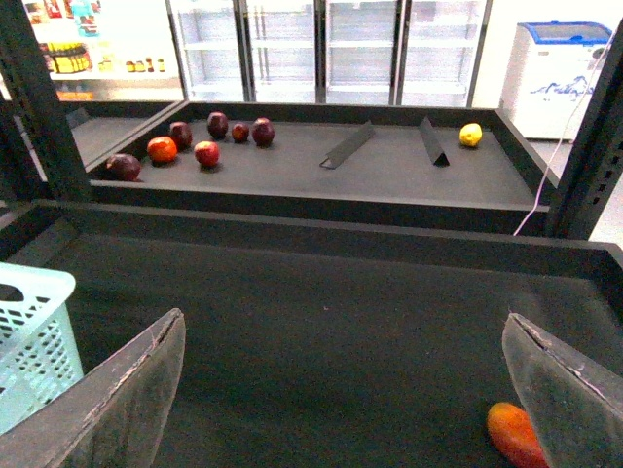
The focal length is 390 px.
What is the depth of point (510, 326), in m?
0.096
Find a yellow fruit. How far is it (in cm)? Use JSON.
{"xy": [470, 136], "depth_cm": 125.4}
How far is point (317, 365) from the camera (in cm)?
58.9
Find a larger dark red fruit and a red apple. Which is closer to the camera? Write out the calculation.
Larger dark red fruit: at (217, 119), depth ~ 135.6 cm
Red apple: at (206, 150), depth ~ 118.1 cm
Depths: 118.1 < 135.6
Closer: red apple
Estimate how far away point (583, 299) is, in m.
0.693
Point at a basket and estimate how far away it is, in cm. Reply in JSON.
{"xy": [40, 360], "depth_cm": 44.7}
